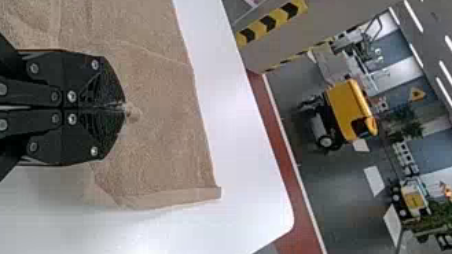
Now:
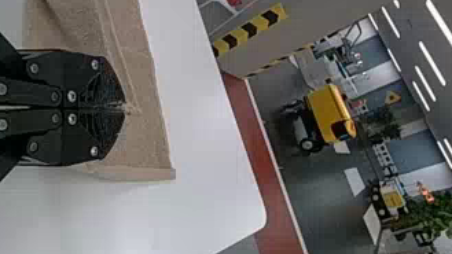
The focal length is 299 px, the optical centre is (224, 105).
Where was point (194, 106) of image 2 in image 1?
[216, 96]
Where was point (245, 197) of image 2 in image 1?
[271, 196]
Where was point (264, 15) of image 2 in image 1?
[283, 8]
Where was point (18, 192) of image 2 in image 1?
[16, 188]
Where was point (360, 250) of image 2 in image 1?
[381, 251]
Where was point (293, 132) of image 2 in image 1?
[311, 129]
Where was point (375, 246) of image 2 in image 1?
[396, 248]
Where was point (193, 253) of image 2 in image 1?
out of view
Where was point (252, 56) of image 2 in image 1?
[270, 51]
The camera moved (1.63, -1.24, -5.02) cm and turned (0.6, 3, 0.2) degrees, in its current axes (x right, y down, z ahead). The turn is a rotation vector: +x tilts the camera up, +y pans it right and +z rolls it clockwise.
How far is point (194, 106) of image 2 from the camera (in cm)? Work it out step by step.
Match in image 1: (216, 96)
Lens distortion: small
Without the rotation = (216, 96) rotated by (-0.6, -3, -0.2) degrees = (200, 99)
Disparity in y = 99 - 106 = -7 px, too small to triangulate
Depth ≈ 56.4 cm
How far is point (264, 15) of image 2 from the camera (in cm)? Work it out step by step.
Match in image 1: (283, 8)
Lens distortion: small
Without the rotation = (283, 8) rotated by (-0.6, -3, -0.2) degrees = (266, 12)
Disparity in y = 12 - 15 = -3 px, too small to triangulate
Depth ≈ 230.4 cm
